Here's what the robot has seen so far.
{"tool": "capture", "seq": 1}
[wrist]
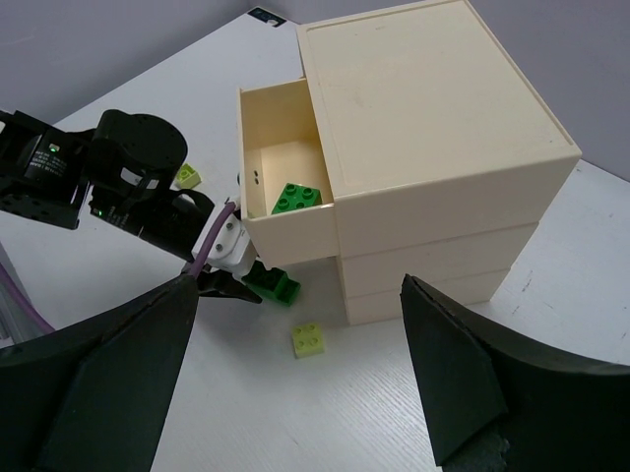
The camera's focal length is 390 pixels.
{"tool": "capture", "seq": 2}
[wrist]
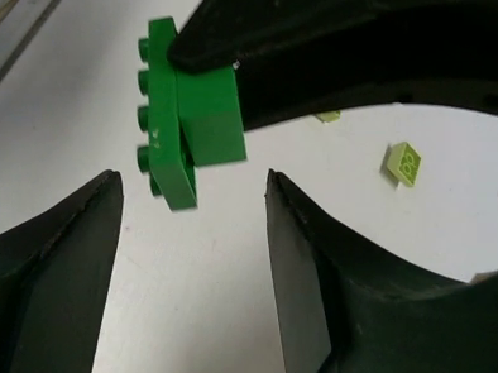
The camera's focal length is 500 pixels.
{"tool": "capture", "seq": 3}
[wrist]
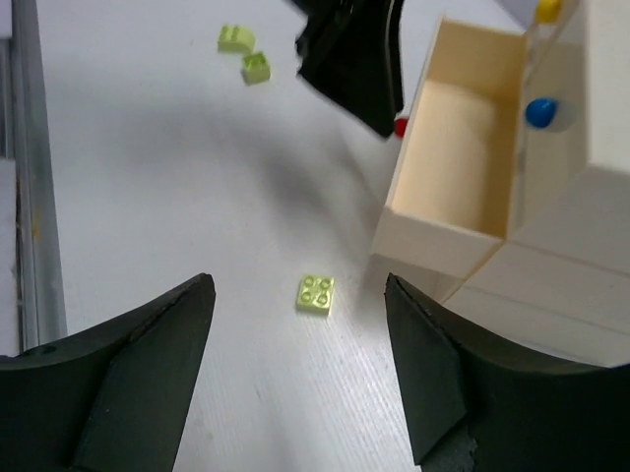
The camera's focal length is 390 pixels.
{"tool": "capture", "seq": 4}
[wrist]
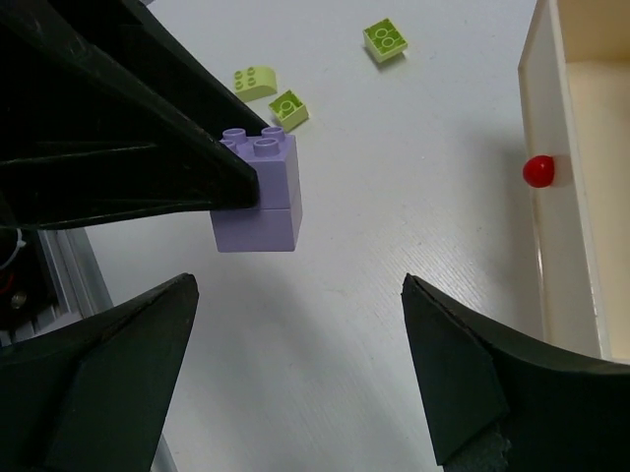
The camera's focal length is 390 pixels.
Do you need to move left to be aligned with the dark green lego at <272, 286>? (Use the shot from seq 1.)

Yes.

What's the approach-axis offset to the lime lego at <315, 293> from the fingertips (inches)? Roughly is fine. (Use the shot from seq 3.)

5

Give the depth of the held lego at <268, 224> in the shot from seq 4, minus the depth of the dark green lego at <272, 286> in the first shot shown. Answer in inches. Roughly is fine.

-12

